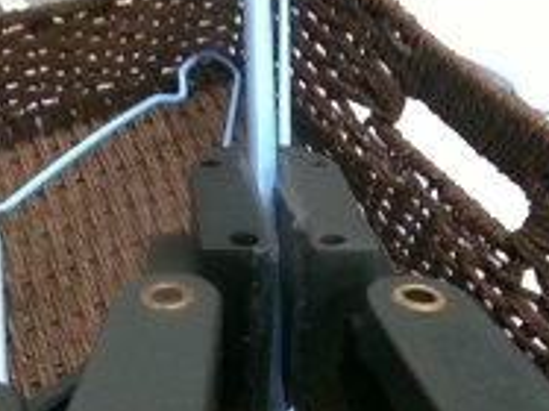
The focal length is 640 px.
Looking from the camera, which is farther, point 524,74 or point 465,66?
point 524,74

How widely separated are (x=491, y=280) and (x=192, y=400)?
241mm

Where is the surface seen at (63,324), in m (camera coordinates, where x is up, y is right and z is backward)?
(-0.054, -0.095, -0.277)

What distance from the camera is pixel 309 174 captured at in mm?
109

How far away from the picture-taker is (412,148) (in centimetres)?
30.9

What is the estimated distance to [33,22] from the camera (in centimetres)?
33.2

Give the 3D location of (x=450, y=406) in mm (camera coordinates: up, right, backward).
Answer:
(-19, 17, -61)

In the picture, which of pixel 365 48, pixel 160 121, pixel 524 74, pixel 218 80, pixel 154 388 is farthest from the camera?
pixel 524 74

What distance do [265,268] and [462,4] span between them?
519 millimetres

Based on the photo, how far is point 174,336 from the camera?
70 millimetres

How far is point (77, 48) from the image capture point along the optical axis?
36.1 cm

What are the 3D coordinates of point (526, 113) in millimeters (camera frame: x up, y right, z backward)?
(34, 95, -255)

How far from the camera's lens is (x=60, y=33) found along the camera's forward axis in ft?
1.138

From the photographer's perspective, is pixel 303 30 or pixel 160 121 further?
pixel 160 121

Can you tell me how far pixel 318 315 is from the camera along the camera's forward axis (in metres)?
0.087

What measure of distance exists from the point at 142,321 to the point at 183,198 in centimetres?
27.2

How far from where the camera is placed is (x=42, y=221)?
1.036 feet

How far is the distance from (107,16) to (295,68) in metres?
0.108

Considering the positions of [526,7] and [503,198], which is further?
[526,7]

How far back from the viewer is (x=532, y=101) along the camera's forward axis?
466 millimetres

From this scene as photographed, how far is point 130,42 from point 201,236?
315mm

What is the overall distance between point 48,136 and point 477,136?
0.753 ft

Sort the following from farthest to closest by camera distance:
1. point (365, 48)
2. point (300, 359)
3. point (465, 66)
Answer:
point (365, 48), point (465, 66), point (300, 359)
